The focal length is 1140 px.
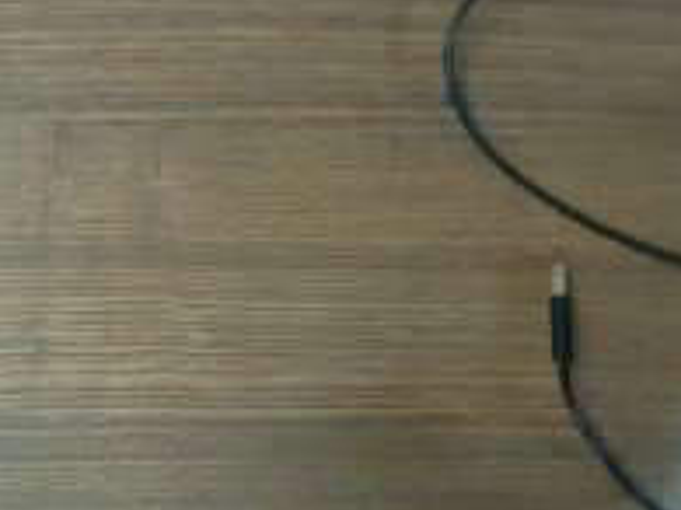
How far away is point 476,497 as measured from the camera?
16.34 inches

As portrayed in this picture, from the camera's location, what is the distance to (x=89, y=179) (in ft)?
1.284

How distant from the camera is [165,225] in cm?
39.7

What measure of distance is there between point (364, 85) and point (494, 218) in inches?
2.68

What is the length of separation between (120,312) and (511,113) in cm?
16.2

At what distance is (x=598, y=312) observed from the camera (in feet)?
1.416

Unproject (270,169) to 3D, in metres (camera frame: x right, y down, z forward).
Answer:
(-0.026, -0.031, 0.407)

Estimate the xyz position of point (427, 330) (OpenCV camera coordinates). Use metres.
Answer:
(0.030, 0.026, 0.416)

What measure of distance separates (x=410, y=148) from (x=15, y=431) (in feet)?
0.567

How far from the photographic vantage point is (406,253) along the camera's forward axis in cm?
41.6

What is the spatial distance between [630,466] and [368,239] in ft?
0.416

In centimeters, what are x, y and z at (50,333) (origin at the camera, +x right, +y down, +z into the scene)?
(-10.0, 2.7, 38.4)

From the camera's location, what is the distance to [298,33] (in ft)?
1.356

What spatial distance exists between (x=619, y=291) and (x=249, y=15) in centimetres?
17.1

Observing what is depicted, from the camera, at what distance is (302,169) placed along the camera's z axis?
410mm

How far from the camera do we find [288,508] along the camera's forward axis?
39.9 centimetres

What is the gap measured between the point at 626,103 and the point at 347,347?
0.143m

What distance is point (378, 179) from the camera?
0.416 metres
